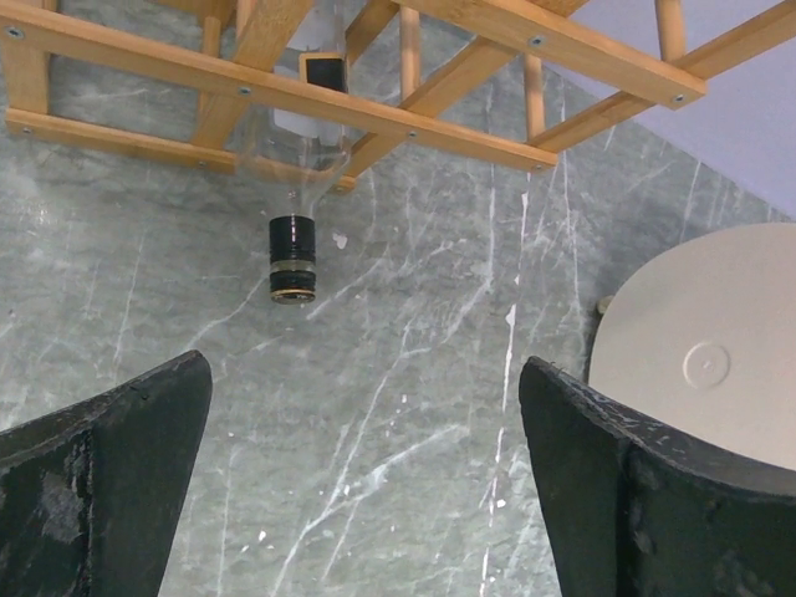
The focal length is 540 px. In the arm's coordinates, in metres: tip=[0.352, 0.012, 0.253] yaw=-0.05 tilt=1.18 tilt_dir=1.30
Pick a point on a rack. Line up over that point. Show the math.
Rack: pixel (520, 27)
Where the gripper would land: (206, 400)
Offset right in the picture: about 0.081 m
Offset up in the picture: about 0.154 m
Picture right, in the arm's axes = (cos(yaw), sin(yaw)) = (cos(-0.05), sin(-0.05)) = (0.999, -0.050)
Picture up, in the arm's axes = (-sin(yaw), cos(yaw)) = (0.050, 0.999)
Move = offset right * picture right + offset up * picture up = 0.081 * (0.999, -0.050) + 0.154 * (0.050, 0.999) = (0.089, 0.150) m
New position = tip + move = (0.352, 0.012) + (0.089, 0.150) = (0.441, 0.162) m
Distance to move = sqrt(0.089^2 + 0.150^2) = 0.174 m
Lined up before the move (within 0.02 m)? 0.174 >= 0.02, so no
